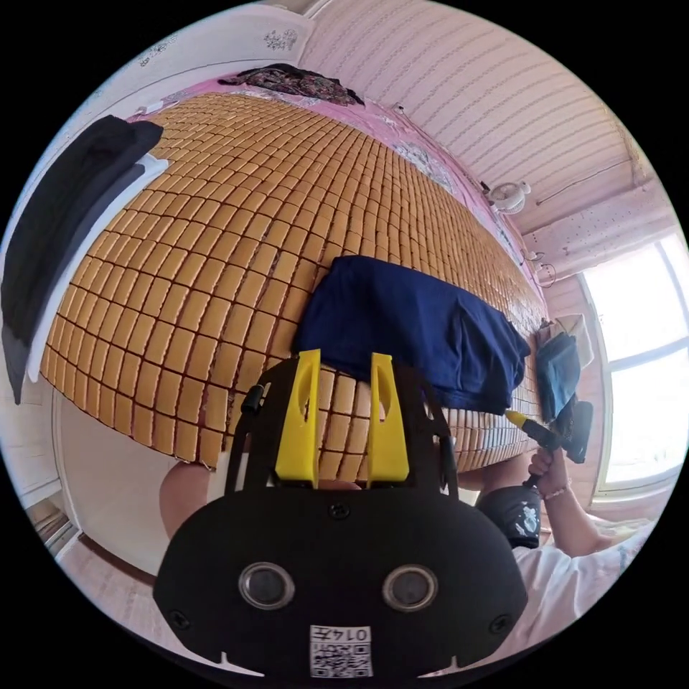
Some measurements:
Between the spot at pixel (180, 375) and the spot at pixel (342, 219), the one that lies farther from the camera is the spot at pixel (342, 219).
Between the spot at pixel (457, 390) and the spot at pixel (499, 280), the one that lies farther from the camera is the spot at pixel (499, 280).
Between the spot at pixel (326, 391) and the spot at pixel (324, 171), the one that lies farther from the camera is the spot at pixel (324, 171).
